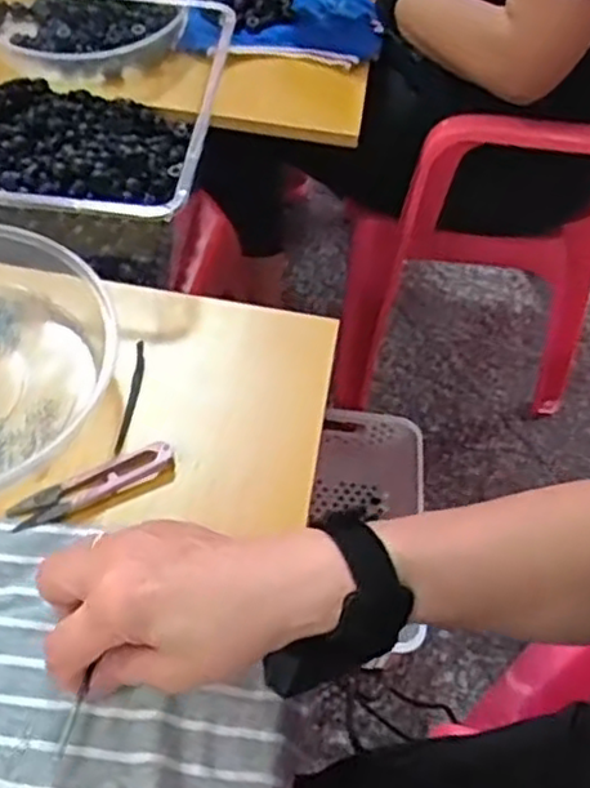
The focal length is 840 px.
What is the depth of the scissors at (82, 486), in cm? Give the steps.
Opposite edges: (9, 519), (173, 449)
True size across the line of sight ≈ 10.5 cm
Size in pixels = √((173 − 9)² + (519 − 449)²) = 178 px
Depth = focal length × true size / size in pixels = 840 × 10.5 / 178 = 49.6 cm
